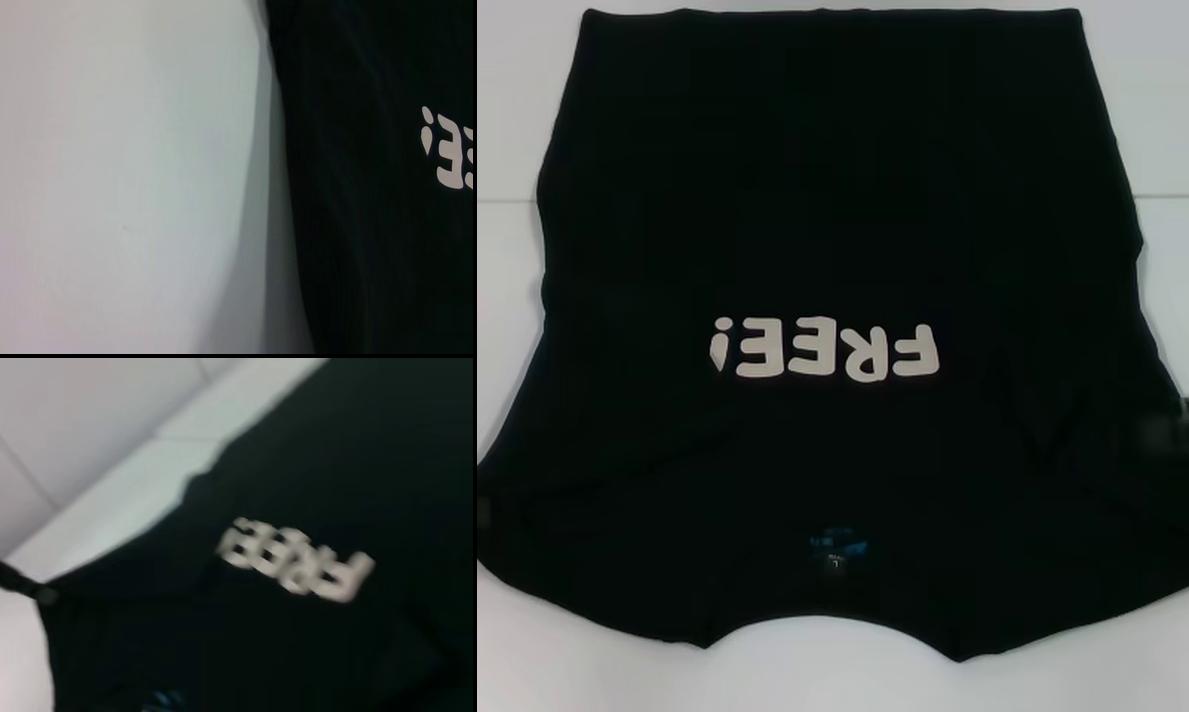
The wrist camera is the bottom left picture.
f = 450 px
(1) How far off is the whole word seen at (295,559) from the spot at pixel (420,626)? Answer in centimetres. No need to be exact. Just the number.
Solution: 13
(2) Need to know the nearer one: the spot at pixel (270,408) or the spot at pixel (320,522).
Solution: spot at pixel (320,522)
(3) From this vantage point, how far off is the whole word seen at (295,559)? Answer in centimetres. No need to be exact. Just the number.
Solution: 39
